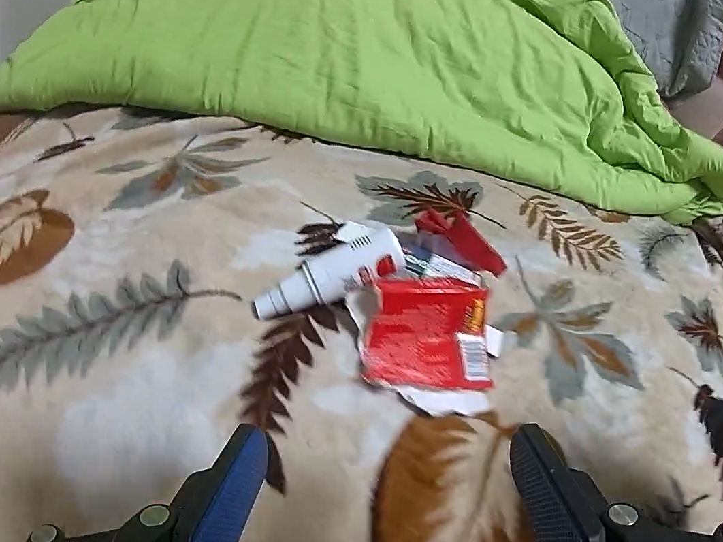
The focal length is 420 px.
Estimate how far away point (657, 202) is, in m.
0.595
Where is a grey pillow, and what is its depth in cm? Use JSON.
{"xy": [677, 18], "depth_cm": 61.8}
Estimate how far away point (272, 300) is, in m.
0.258
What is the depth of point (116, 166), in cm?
31.9
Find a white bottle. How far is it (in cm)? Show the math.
Pixel: (371, 255)
Opposite edges: (255, 311), (398, 242)
Span in pixels = √((398 − 255)² + (311 − 242)²) = 159 px
Physical span ≈ 10.0 cm
Depth = focal length × physical span ÷ span in pixels = 420 × 10.0 ÷ 159 = 26.4 cm
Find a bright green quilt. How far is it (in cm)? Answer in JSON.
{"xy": [352, 15], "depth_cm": 42.9}
